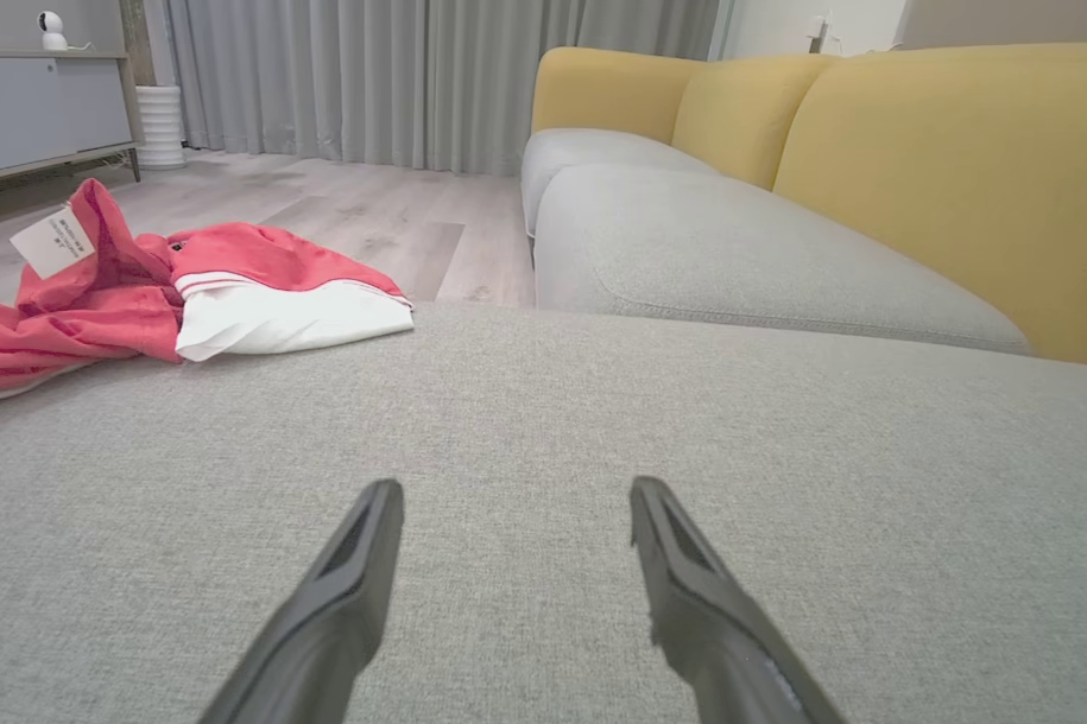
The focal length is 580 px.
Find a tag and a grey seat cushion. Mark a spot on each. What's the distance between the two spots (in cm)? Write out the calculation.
Tag: at (51, 241), depth ≈ 29.4 cm
Grey seat cushion: at (669, 243), depth ≈ 75.0 cm
Difference across the image ≈ 47.1 cm
Depth difference = 75.0 - 29.4 = 45.6 cm
Straight-line distance = √(difference across the image² + depth difference²) = √(47.1² + 45.6²) = 65.6 cm
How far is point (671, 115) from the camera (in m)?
2.529
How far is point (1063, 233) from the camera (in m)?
0.682
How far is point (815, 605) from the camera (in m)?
0.208
